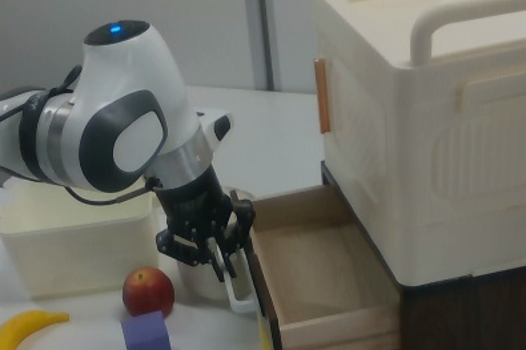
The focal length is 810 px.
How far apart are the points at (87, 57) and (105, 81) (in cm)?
3.7
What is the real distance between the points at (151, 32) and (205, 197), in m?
0.201
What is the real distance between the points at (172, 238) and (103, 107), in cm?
24.7
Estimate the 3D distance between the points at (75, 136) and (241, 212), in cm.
27.4
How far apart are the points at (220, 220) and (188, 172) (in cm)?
10.5
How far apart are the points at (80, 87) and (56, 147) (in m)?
0.064
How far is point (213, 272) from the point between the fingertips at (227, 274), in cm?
2.4
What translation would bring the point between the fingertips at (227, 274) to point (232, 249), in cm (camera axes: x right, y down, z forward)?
0.7, -3.2, -3.4
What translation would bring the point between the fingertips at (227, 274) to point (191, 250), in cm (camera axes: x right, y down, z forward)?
-4.5, -3.0, -3.0
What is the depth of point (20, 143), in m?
0.817
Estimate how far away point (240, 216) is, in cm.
98.7
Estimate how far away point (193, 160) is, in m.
0.887
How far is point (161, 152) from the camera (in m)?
0.870
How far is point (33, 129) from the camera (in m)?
0.804
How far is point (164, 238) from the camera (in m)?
0.987
